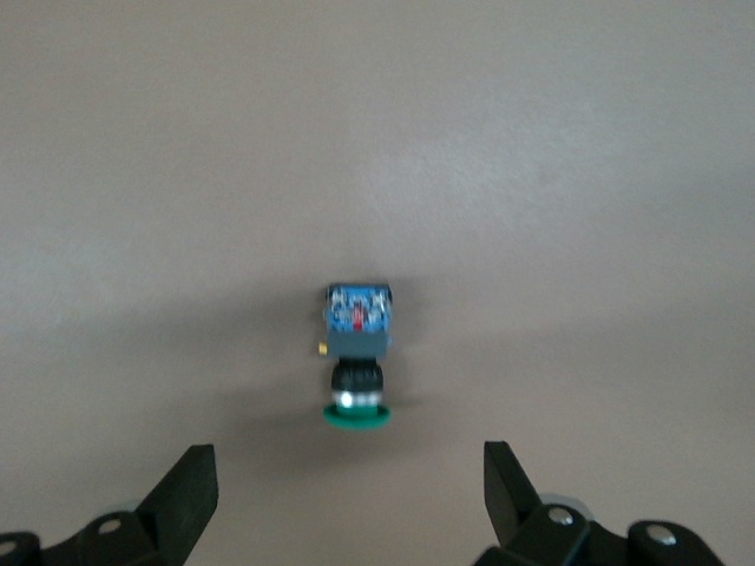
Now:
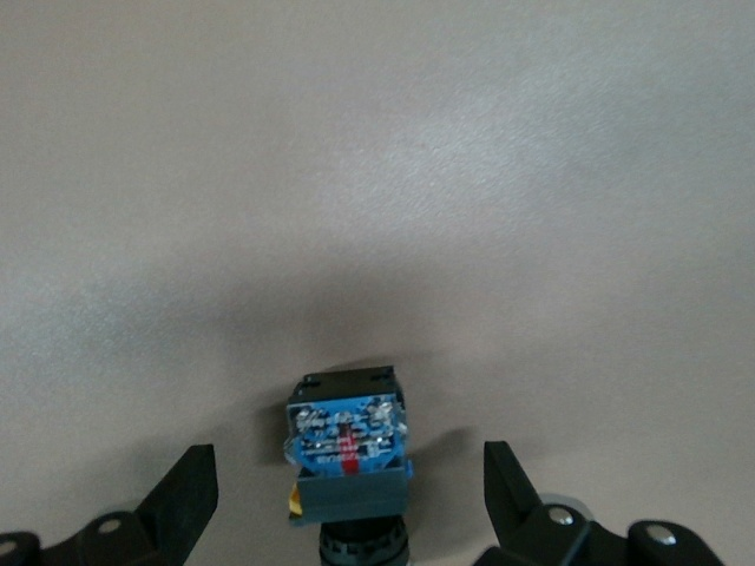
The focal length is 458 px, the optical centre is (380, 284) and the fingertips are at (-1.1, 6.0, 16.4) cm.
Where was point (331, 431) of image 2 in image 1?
[350, 305]
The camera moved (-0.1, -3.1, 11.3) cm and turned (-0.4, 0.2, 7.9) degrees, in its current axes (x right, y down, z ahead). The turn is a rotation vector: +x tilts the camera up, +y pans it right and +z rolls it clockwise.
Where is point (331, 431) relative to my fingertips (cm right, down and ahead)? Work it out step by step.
Same point in image 1: (350, 305)
Lens distortion: small
Corrected for the turn = (350, 305) rotated by (0.4, -0.2, -7.9) degrees = (351, 306)
Disparity in y = 306 − 431 = -125 px
Pixels from centre = 306 − 284 = 22 px
Depth = (focal length × move down − pixels from centre × move ahead) / disparity = (458 × (-3.1) − 22 × 11.3) / (-125) = (-1419.8 − 248.6) / (-125) = -1668.4 / (-125) = 13.3 cm
Right of the camera = (x − centre x) × depth / focal length = (331 − 380) × 13.3 / 458 = -1.4 cm
Down from the camera = (y − centre y) × depth / focal length = (431 − 284) × 13.3 / 458 = 4.3 cm
Offset = (right, down, depth) − fingertips = (-1.4, 4.3, 13.3) − (-1.1, 6.0, 16.4) = (-0.3, -1.7, -3.1) cm
Between the fingers? no
